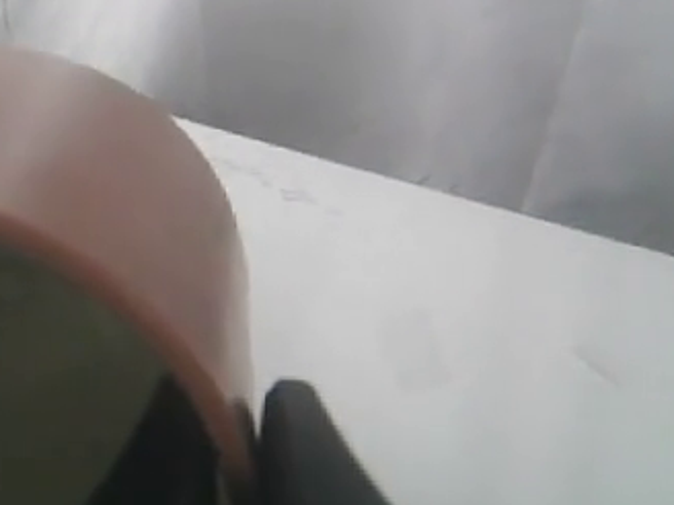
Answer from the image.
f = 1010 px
How much farther the spot at pixel column 348, row 198 is than the spot at pixel column 467, row 491 from the camera: 0.11 meters.
Measured from the camera, the spot at pixel column 247, row 124 is 0.68 meters away.
In camera coordinates, the spot at pixel column 629, row 232 has a depth of 0.67 meters.
The Euclidean distance from the spot at pixel column 368, row 374 to the spot at pixel column 520, row 286 measures 0.10 meters.
The photo places the spot at pixel column 617, row 376 at a depth of 0.52 meters.
